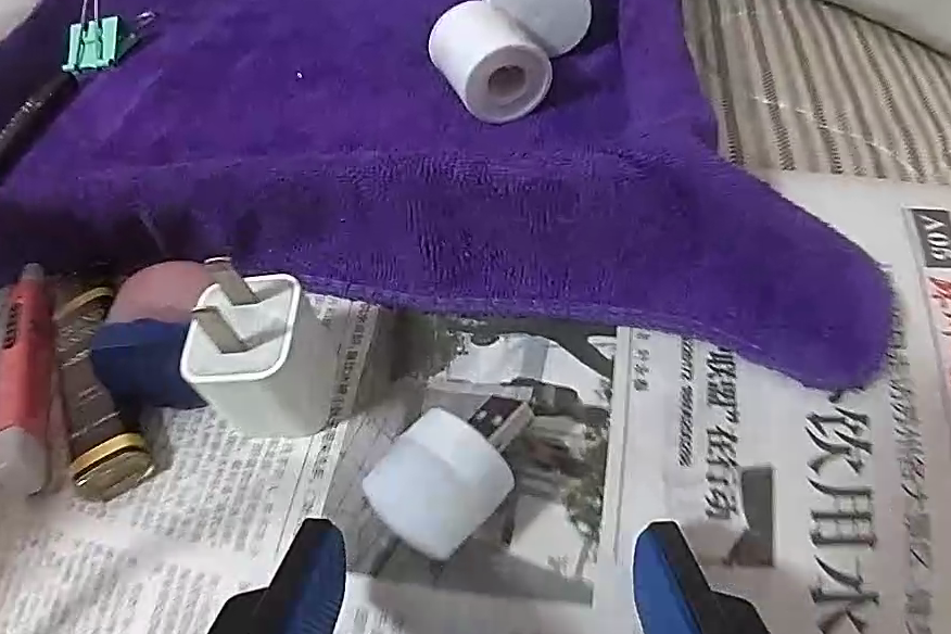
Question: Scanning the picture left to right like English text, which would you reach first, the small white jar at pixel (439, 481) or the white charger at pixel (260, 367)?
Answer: the white charger

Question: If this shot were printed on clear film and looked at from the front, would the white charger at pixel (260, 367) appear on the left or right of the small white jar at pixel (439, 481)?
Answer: left

